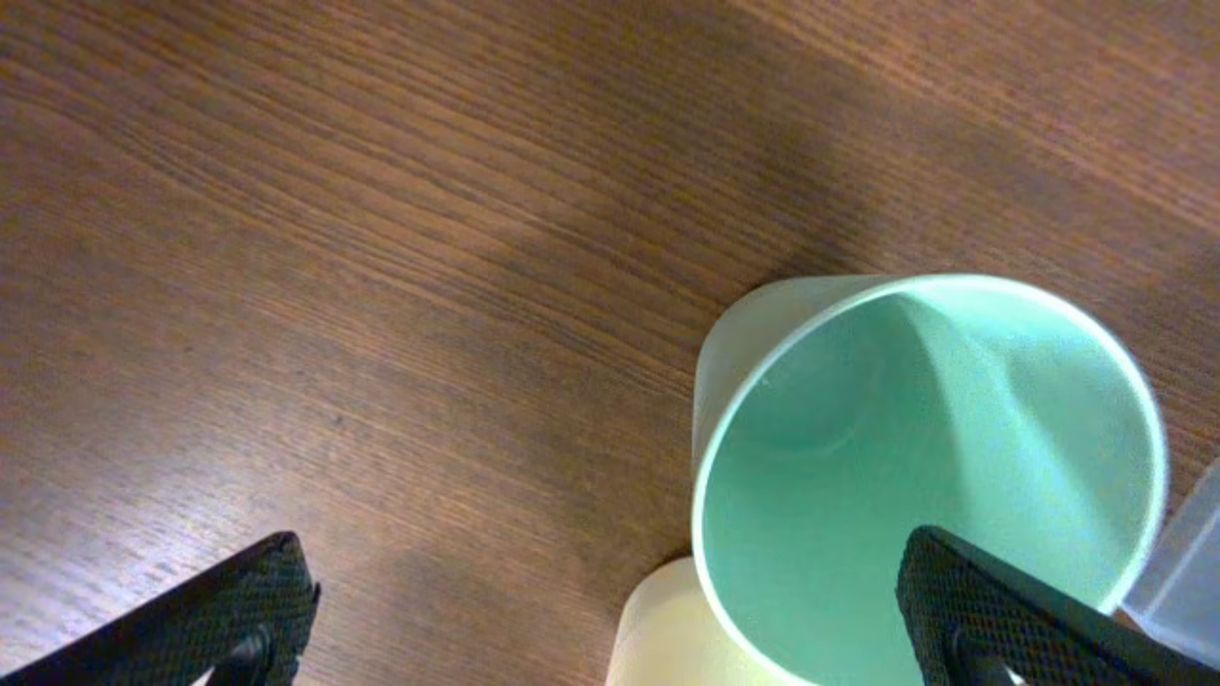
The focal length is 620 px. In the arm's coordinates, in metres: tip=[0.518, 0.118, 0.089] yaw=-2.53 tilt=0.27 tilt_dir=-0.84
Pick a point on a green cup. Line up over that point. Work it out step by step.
Green cup: at (917, 401)
Spot straight below the gripper: (618, 396)
Error right in the picture ≈ 0.079 m
Error up in the picture ≈ 0.005 m
Picture right, in the arm's axes = (cos(yaw), sin(yaw)) = (cos(-2.53), sin(-2.53)) = (-0.819, -0.574)
Picture up, in the arm's axes = (-sin(yaw), cos(yaw)) = (0.574, -0.819)
Move = error right × picture right + error up × picture up = 0.079 × (-0.819, -0.574) + 0.005 × (0.574, -0.819) = (-0.062, -0.049) m
Target = tip + move = (0.518, 0.118) + (-0.062, -0.049) = (0.456, 0.069) m
Length of the move = √((-0.062)² + (-0.049)²) = 0.079 m
Already lined up (within 0.02 m)? 0.079 ≥ 0.02, so no
